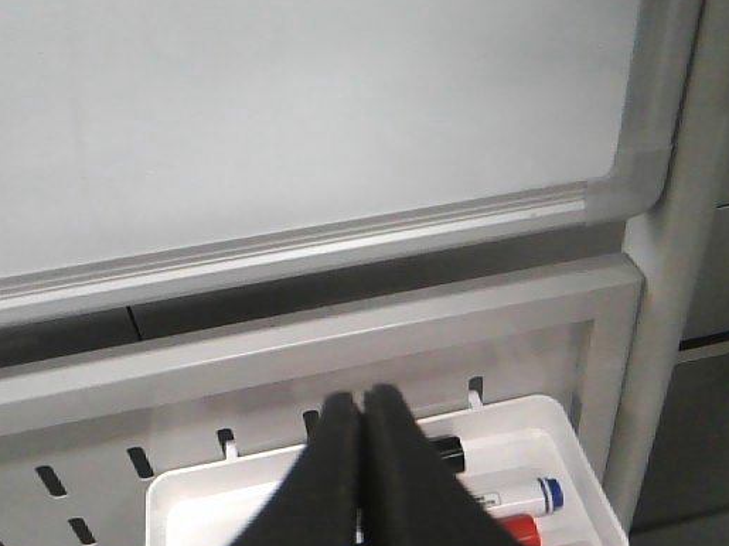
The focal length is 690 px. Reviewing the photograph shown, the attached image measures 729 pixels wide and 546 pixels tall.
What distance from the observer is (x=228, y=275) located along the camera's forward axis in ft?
0.84

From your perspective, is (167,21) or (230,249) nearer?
(167,21)

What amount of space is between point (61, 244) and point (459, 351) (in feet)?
0.58

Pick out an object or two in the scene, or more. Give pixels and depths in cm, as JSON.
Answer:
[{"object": "white tray", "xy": [573, 495], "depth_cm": 31.8}, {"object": "blue cap", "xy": [517, 498], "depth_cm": 31.8}]

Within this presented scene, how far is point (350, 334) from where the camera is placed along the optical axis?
0.29 metres

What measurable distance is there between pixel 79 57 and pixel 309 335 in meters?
0.14

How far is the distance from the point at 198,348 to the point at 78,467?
93 millimetres

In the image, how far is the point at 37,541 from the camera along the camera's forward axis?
0.35 metres

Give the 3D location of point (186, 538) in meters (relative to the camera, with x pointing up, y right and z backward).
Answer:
(-0.117, -0.079, -0.312)

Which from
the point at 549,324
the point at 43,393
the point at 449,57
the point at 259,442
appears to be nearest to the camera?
the point at 449,57

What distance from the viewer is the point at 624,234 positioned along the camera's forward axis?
0.964 feet

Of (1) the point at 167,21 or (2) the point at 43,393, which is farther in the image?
(2) the point at 43,393

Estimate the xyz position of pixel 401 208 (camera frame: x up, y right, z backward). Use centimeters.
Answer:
(2.4, 1.4, -25.7)

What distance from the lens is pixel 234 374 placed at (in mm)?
291

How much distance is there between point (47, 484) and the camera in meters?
0.32

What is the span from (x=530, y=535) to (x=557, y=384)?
0.08 meters

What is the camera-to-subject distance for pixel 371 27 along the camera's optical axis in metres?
0.21

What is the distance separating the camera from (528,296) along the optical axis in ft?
0.96
